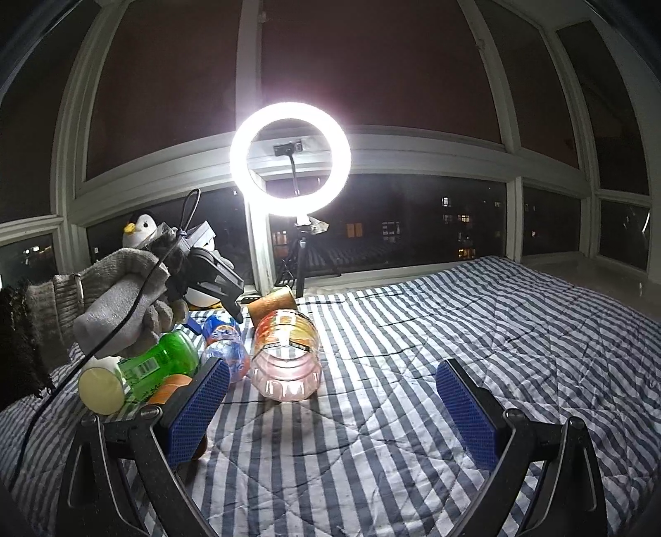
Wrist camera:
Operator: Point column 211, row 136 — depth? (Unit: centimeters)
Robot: Looks like 54.3 centimeters.
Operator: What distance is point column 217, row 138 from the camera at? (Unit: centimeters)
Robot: Looks like 54.7 centimeters.
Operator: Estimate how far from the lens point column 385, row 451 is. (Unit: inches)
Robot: About 7.6 inches.
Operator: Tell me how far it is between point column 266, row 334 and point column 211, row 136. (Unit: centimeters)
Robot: Around 58.0 centimeters.
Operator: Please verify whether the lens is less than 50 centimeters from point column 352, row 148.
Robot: Nope
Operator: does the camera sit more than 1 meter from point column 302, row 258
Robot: Nope
